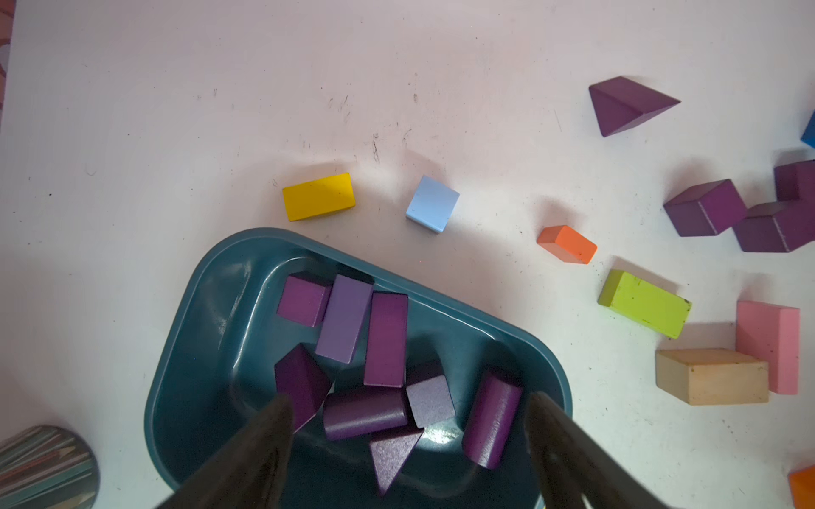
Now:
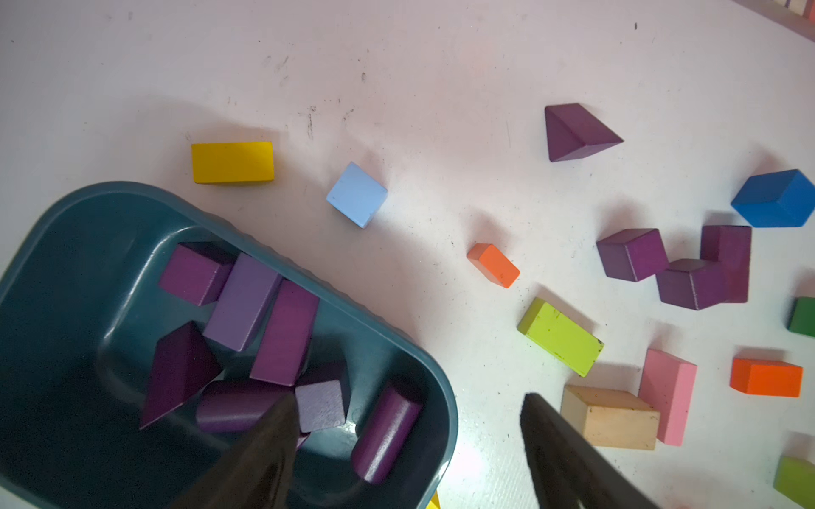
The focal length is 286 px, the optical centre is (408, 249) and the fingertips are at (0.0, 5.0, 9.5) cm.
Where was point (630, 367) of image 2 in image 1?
[722, 323]
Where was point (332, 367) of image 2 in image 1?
[431, 365]
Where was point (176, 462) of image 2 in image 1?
[311, 475]
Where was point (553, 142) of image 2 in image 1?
[604, 118]
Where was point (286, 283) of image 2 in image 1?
[377, 296]
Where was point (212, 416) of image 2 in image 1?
[337, 424]
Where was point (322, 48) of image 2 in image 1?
[376, 81]
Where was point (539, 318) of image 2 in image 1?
[621, 288]
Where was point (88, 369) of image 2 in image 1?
[226, 399]
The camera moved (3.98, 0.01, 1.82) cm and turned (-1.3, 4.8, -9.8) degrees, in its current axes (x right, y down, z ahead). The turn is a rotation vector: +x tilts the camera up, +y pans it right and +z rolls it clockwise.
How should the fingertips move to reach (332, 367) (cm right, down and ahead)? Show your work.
In image 1: (431, 365)
Lens distortion: small
Without the rotation = (431, 365) rotated by (1.3, -4.8, 9.8) degrees = (388, 358)
Disparity in x = 388 - 332 = 56 px
Pixels from centre = 388 - 408 = -20 px
Depth = (focal length · move right - pixels from centre · move ahead) / disparity = (286 · 3.98 - (-20) · 1.82) / 56 = (1138.28 - (-36.4)) / 56 = 1174.68 / 56 = 21.0 cm
Right of the camera ≈ -5.7 cm
Down from the camera ≈ 8.2 cm
Offset = (right, down, depth) - fingertips = (-5.7, 8.2, 21.0) - (0.0, 5.0, 9.5) = (-5.7, 3.2, 11.5) cm
Is that point where the fingertips would close? no
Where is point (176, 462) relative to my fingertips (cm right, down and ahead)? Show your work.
In image 1: (311, 475)
Lens distortion: small
Without the rotation = (311, 475) rotated by (1.3, -4.8, 9.8) degrees = (248, 451)
Disparity in x = 248 - 176 = 72 px
Pixels from centre = 248 - 408 = -160 px
Depth = (focal length · move right - pixels from centre · move ahead) / disparity = (286 · 3.98 - (-160) · 1.82) / 72 = (1138.28 - (-291.2)) / 72 = 1429.48 / 72 = 19.9 cm
Right of the camera ≈ -16.3 cm
Down from the camera ≈ 14.0 cm
Offset = (right, down, depth) - fingertips = (-16.3, 14.0, 19.9) - (0.0, 5.0, 9.5) = (-16.3, 9.0, 10.4) cm
Is that point where the fingertips would close? no
